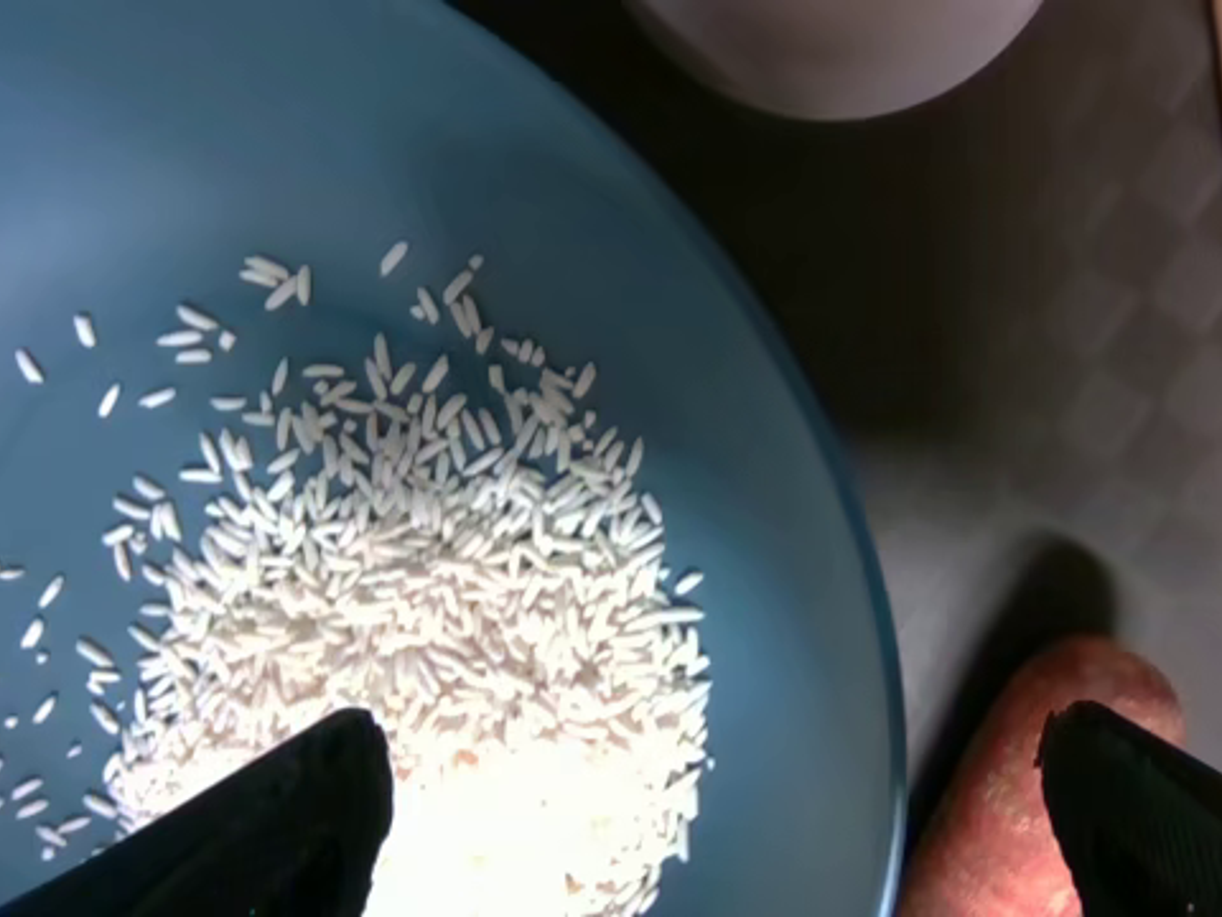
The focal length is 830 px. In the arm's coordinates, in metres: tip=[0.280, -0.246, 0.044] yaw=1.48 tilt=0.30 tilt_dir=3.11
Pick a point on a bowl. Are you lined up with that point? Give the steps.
Bowl: at (138, 141)
Going straight down, the gripper lands at: (707, 626)
Offset right in the picture: about -0.089 m
Offset up in the picture: about 0.077 m
Picture right, in the arm's axes = (cos(yaw), sin(yaw)) = (cos(1.48), sin(1.48)) = (0.091, 0.996)
Picture up, in the arm's axes = (-sin(yaw), cos(yaw)) = (-0.996, 0.091)
Move = offset right * picture right + offset up * picture up = -0.089 * (0.091, 0.996) + 0.077 * (-0.996, 0.091) = (-0.085, -0.082) m
Goal = tip + move = (0.280, -0.246) + (-0.085, -0.082) = (0.195, -0.328) m
Length of the move = sqrt((-0.085)^2 + (-0.082)^2) = 0.118 m
Lined up (within 0.02 m)? 0.118 >= 0.02, so no
